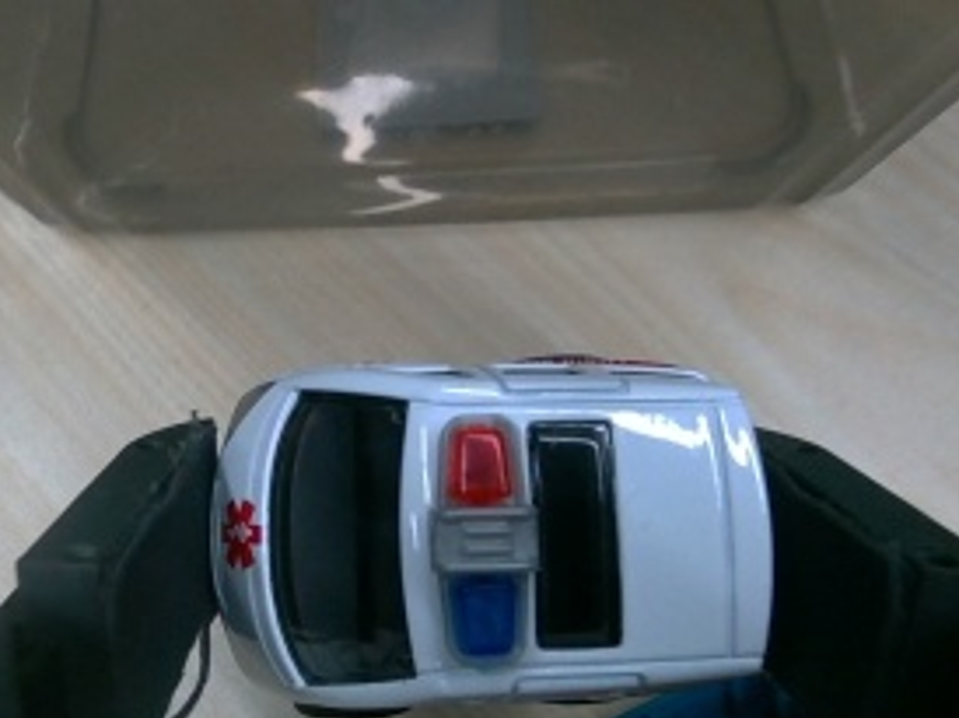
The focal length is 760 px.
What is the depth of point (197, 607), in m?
0.085
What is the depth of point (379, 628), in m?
0.080
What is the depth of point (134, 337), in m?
0.164
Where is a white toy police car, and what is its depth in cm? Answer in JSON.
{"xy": [495, 520], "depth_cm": 7.3}
